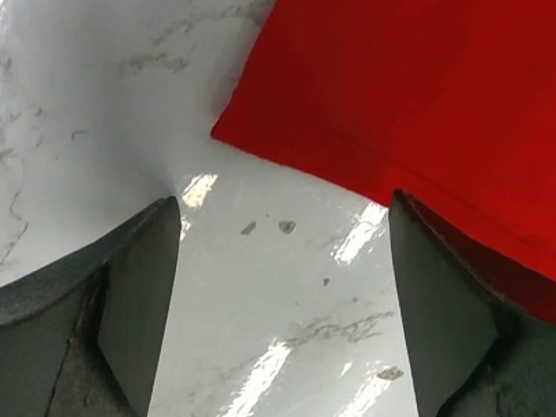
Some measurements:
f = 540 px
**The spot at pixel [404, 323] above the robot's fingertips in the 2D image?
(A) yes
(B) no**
B

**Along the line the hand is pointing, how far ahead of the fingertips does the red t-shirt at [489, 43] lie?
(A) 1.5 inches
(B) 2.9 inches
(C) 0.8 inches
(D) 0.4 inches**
A

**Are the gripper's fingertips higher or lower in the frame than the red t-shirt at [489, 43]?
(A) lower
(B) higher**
A

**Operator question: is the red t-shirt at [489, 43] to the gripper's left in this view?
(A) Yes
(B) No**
B

